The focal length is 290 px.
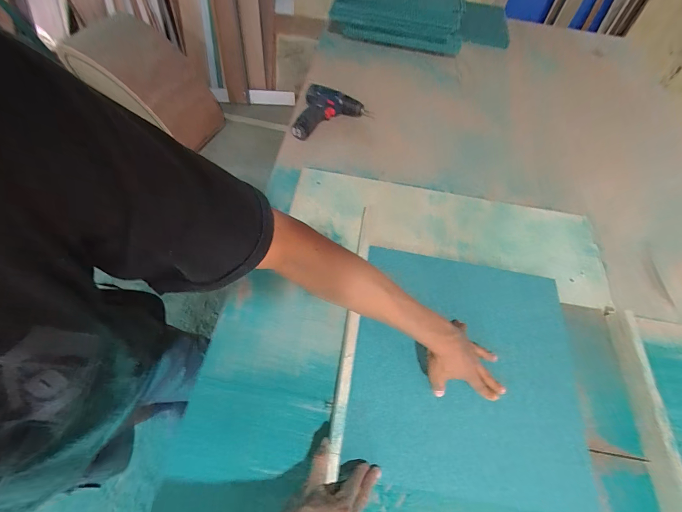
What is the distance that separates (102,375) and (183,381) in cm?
20.3

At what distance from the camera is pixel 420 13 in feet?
2.755

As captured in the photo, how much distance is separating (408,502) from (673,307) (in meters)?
0.694

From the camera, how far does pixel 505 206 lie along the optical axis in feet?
2.242

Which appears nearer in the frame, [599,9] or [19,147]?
[19,147]

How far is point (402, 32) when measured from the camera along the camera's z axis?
92.0 cm

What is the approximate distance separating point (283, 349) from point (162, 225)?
364mm

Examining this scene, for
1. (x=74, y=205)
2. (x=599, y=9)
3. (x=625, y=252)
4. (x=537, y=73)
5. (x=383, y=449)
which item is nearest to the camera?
(x=74, y=205)

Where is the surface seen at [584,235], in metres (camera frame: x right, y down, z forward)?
(0.568, -0.048, 0.677)

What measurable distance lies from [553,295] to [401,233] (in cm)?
32.1

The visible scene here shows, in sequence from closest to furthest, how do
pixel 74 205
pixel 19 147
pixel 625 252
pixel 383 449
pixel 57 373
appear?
1. pixel 19 147
2. pixel 74 205
3. pixel 57 373
4. pixel 383 449
5. pixel 625 252

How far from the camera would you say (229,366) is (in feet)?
1.675

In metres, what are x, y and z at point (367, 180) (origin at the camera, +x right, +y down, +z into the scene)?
(0.064, -0.186, 0.714)

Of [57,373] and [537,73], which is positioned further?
[537,73]

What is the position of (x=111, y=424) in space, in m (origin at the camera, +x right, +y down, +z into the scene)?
(-0.368, 0.270, 0.467)

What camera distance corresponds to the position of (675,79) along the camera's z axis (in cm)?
160.9

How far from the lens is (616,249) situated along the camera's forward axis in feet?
2.262

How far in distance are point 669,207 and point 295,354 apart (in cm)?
102.1

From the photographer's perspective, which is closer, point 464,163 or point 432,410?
point 432,410

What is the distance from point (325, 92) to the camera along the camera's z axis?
0.798m

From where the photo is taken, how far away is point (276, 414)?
482 millimetres

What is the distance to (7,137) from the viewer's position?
176 mm

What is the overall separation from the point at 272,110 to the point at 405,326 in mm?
1988
